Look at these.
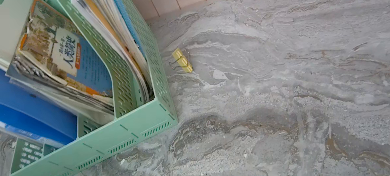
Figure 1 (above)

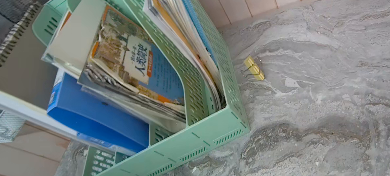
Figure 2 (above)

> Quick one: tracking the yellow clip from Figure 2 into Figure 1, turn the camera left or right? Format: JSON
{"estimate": "left"}
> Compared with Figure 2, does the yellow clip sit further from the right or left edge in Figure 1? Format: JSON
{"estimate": "right"}
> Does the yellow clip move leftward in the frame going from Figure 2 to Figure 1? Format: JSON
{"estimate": "yes"}
